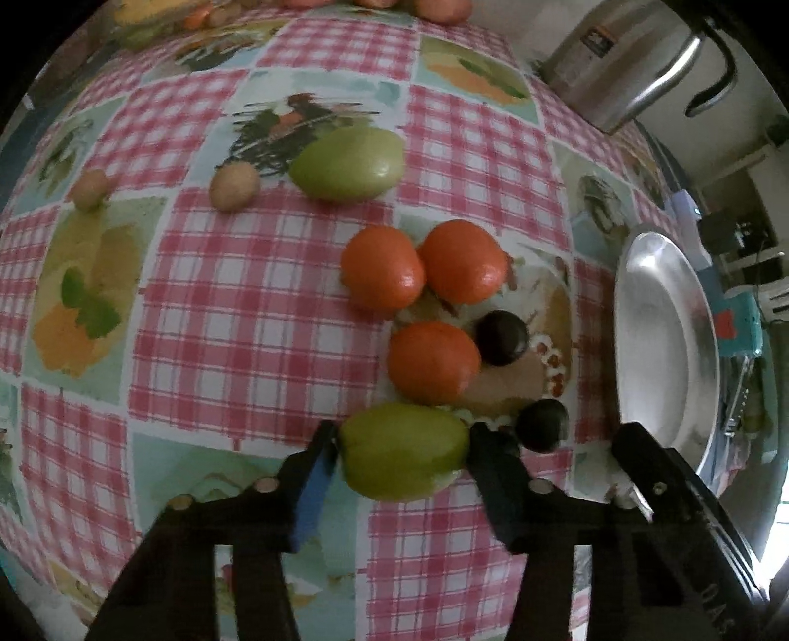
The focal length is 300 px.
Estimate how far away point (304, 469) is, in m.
0.083
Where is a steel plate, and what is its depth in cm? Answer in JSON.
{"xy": [656, 345], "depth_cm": 19.1}
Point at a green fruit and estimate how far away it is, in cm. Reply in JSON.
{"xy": [401, 452], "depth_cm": 9.7}
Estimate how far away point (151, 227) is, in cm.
10.9
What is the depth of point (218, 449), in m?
0.108
